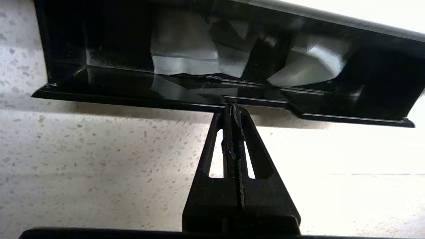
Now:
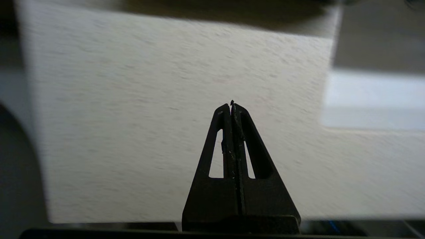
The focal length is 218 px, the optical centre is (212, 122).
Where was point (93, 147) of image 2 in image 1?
[37, 213]
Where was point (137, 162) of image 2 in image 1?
[97, 223]
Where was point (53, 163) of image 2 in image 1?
out of view
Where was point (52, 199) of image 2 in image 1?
out of view
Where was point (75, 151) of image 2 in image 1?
[11, 219]
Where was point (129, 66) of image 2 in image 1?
[75, 122]
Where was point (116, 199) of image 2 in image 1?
out of view
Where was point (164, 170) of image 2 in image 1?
[131, 228]
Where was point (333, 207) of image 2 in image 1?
out of view
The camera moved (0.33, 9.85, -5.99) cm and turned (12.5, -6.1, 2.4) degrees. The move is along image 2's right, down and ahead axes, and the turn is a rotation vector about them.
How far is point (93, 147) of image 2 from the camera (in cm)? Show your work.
Match in image 1: (37, 213)
Lens distortion: small
With the camera's turn undone = (37, 213) rotated by (-12.5, 6.1, -2.4) degrees = (59, 273)
Disparity in y = 273 − 147 = 126 px
Pixels from centre = 273 − 122 = 151 px
Depth = (focal length × move down − pixels from centre × move ahead) ÷ disparity = (218 × 9.85 − 151 × (-5.99)) ÷ 126 = (2147.3 − (-904.49)) ÷ 126 = 3051.79 ÷ 126 = 24.2 cm
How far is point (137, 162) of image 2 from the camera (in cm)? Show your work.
Match in image 1: (97, 223)
Lens distortion: small
With the camera's turn undone = (97, 223) rotated by (-12.5, 6.1, -2.4) degrees = (117, 286)
Disparity in y = 286 − 162 = 124 px
Pixels from centre = 286 − 122 = 164 px
Depth = (focal length × move down − pixels from centre × move ahead) ÷ disparity = (218 × 9.85 − 164 × (-5.99)) ÷ 124 = (2147.3 − (-982.36)) ÷ 124 = 3129.66 ÷ 124 = 25.2 cm
